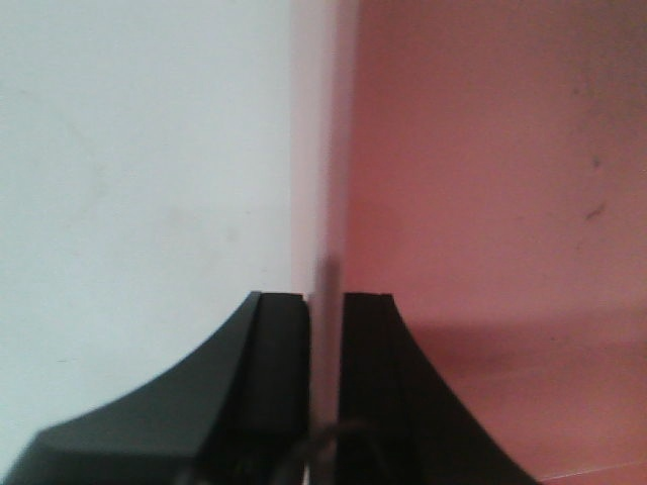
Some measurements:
Operator: In this picture, how far from the camera is point (x=245, y=240), in centimetres?
Robot: Roughly 22.1 centimeters from the viewpoint.
Operator: How much distance lies between point (x=357, y=345) and point (x=467, y=272), point to point, in centimetres?
Robot: The distance is about 12.7 centimeters.
Operator: Point (x=368, y=231) is further than point (x=192, y=362) by how much, in centimetres?
Robot: 11.8 centimeters behind.
Operator: Which is nearest the camera out of point (x=357, y=345) and point (x=467, y=272)?
Robot: Point (x=357, y=345) is closer to the camera.
Operator: What depth does the camera see point (x=622, y=110) at, in centimetres?
Robot: 18.9 centimeters or so.
Operator: In this photo, does point (x=239, y=445) lie less than 20 centimeters from the point the shot was taken from?
Robot: yes
